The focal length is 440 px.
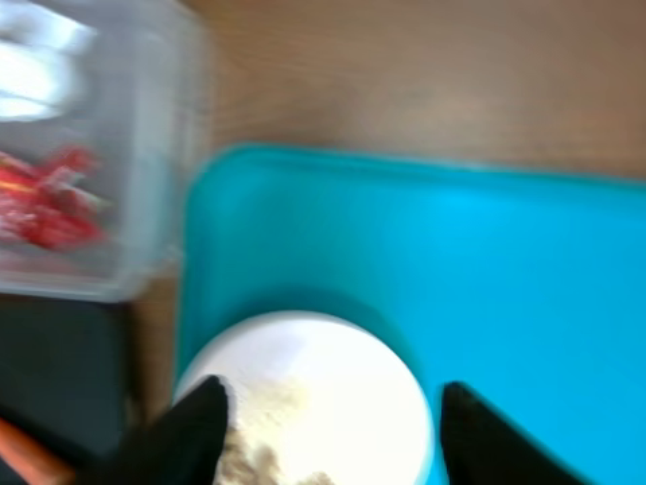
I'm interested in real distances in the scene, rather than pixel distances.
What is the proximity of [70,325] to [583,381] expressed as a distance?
0.40 metres

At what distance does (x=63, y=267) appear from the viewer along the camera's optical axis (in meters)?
0.33

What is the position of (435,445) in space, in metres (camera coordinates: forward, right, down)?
(0.339, 0.088, 0.159)

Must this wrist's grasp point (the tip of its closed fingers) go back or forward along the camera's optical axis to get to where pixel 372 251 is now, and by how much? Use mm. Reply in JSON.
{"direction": "forward", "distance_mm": 229}

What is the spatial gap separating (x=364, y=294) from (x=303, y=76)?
0.543 feet

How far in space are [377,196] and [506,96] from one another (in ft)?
0.39

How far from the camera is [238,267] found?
32.8 centimetres

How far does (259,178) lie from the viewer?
0.32m

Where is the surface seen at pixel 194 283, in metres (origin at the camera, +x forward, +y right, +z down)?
(0.323, -0.094, 0.030)

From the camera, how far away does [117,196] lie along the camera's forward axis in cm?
32.6

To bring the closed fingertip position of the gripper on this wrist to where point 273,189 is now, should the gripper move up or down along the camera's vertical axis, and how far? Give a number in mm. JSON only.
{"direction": "up", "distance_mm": 73}

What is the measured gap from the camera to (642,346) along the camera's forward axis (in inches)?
12.85

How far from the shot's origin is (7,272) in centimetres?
32.8

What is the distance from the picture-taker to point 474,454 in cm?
7.2

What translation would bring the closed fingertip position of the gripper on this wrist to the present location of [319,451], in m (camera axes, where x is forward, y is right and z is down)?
(0.239, -0.004, 0.127)

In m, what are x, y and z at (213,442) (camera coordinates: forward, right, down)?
(0.085, -0.021, 0.039)

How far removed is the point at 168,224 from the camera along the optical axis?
31.8 cm

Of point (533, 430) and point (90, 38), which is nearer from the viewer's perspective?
point (90, 38)

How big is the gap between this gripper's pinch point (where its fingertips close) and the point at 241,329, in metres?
0.23

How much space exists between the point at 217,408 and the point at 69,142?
12.01 inches

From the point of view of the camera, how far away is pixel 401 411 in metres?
0.32

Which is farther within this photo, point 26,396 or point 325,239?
point 26,396

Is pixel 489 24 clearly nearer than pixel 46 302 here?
Yes

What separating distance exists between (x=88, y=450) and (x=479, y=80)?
413mm

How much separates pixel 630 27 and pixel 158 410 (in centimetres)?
45.5
